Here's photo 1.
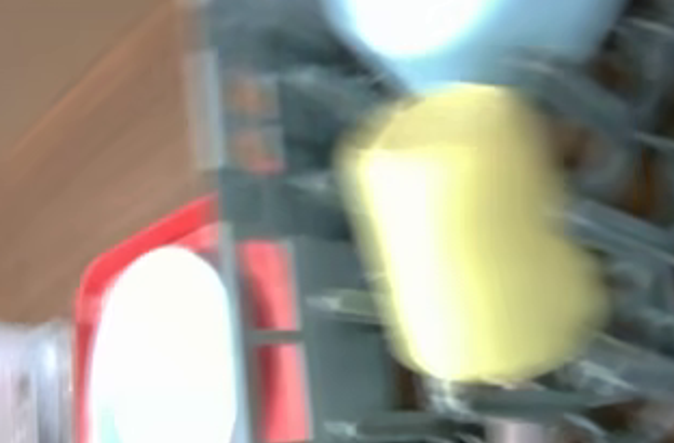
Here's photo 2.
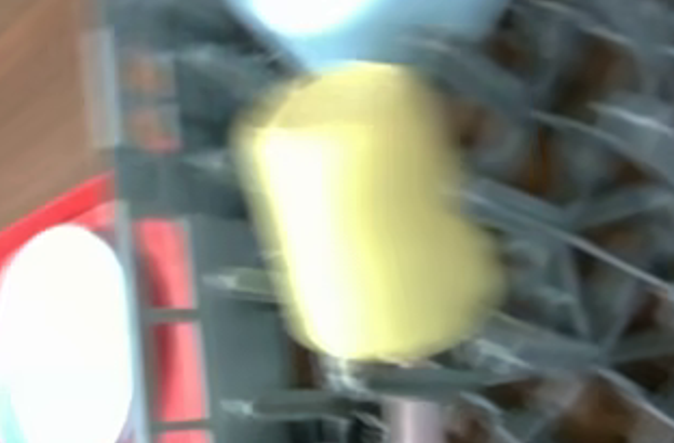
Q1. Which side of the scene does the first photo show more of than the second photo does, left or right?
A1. Left.

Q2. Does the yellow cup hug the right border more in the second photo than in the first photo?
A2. No.

